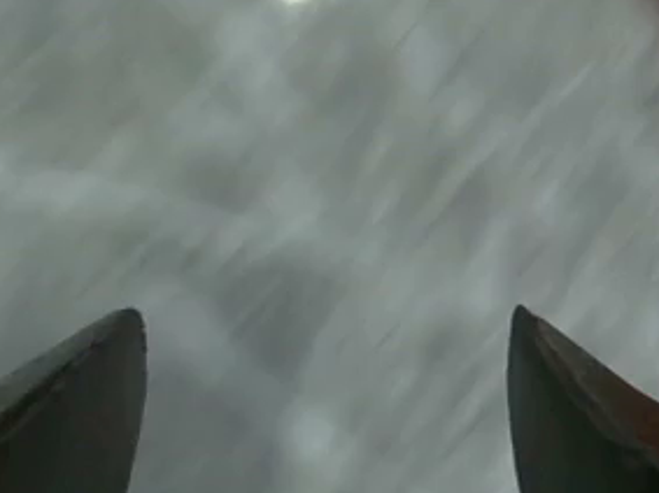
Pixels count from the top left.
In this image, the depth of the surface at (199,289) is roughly 21 cm.
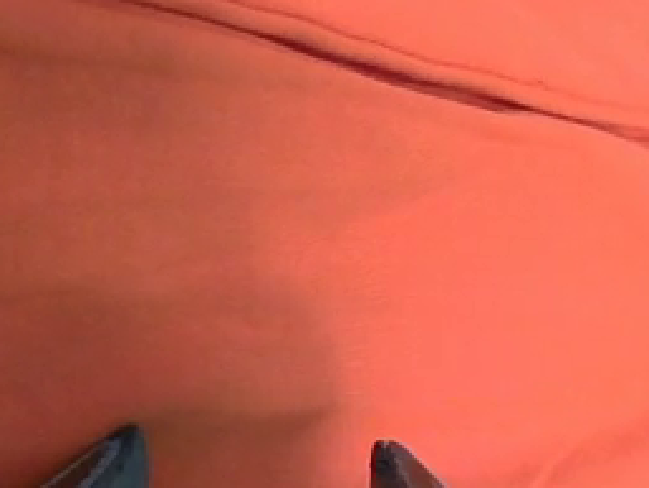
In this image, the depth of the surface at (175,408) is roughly 16 cm.
